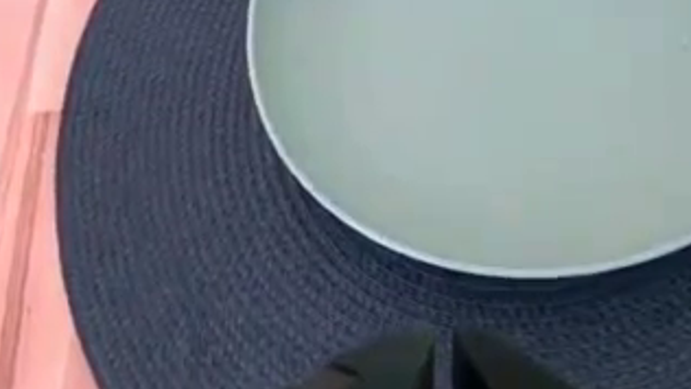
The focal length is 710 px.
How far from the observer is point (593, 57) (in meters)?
0.23

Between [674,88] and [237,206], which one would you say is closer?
[674,88]

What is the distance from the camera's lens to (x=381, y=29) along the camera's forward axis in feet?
0.86

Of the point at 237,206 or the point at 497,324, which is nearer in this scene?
the point at 497,324

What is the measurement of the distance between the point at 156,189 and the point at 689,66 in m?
0.20

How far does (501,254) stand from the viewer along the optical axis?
0.22 meters

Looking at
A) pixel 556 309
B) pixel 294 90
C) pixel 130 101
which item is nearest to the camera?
pixel 556 309

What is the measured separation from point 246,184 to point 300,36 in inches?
2.32

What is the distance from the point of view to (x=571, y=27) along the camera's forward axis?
9.51 inches

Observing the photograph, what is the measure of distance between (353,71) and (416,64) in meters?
0.02

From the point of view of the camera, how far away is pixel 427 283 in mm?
237

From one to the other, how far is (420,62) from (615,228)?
90mm

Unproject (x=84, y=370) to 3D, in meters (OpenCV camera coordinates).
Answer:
(-0.099, 0.067, 0.270)

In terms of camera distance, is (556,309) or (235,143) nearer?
(556,309)

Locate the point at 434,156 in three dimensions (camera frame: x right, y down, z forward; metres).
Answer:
(0.030, -0.013, 0.239)

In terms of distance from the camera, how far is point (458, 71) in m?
0.25

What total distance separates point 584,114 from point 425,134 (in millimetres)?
53

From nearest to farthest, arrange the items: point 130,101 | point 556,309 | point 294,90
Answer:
point 556,309
point 294,90
point 130,101

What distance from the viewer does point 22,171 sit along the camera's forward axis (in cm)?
31.3

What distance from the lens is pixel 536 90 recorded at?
0.780 feet

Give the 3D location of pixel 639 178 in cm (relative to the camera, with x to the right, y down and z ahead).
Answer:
(9.1, -0.5, 21.5)

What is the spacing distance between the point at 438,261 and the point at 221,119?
0.12 metres

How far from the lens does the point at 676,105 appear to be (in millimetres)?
220
